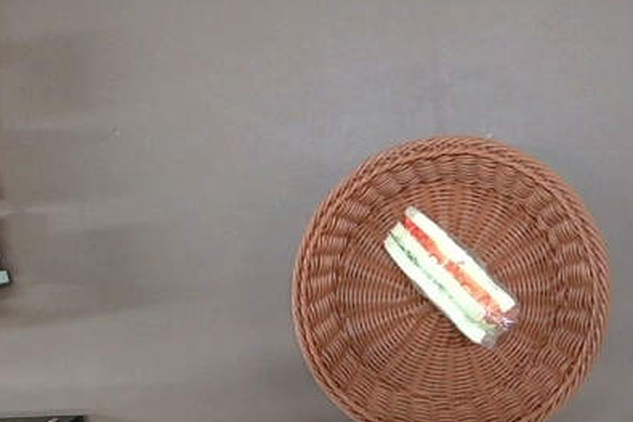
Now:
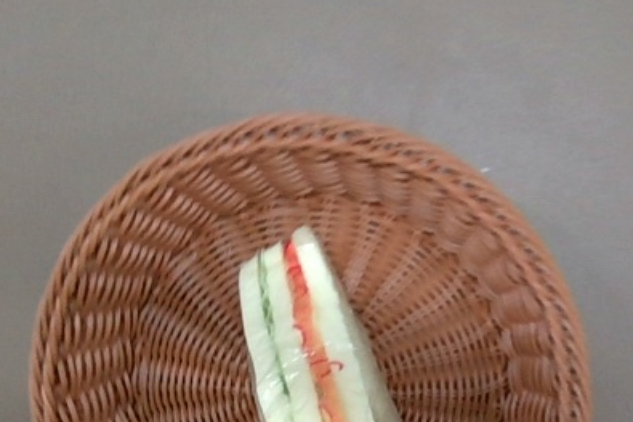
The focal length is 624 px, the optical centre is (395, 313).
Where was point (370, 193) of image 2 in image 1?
[434, 175]
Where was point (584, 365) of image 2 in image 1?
[586, 213]
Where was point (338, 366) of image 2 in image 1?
[462, 263]
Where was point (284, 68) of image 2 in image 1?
[358, 129]
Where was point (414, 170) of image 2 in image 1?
[455, 152]
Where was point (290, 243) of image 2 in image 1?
[406, 218]
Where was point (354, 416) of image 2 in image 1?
[481, 281]
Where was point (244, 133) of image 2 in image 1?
[362, 172]
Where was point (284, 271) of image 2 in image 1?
[409, 233]
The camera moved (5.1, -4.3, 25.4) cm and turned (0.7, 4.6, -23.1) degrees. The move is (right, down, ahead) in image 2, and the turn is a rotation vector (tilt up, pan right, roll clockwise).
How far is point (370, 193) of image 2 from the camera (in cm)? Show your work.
In image 1: (434, 175)
Lens distortion: small
Without the rotation = (434, 175) rotated by (-0.7, -4.6, 23.1) degrees = (434, 200)
Shift in x = 434 - 370 = 64 px
Pixels from centre = 434 - 395 = 39 px
Depth = (focal length × move right - pixels from centre × move ahead) / shift = (624 × 5.1 - 39 × 25.4) / 64 = (3182.4 - 990.6) / 64 = 2191.8 / 64 = 34.2 cm
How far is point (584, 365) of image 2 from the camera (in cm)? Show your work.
In image 1: (586, 213)
Lens distortion: small
Without the rotation = (586, 213) rotated by (-0.7, -4.6, 23.1) degrees = (555, 294)
Shift in y = 294 - 365 = -71 px
Pixels from centre = 294 - 313 = -19 px
Depth = (focal length × move down - pixels from centre × move ahead) / shift = (624 × (-4.3) - (-19) × 25.4) / (-71) = (-2683.2 - (-482.6)) / (-71) = -2200.6 / (-71) = 31.0 cm
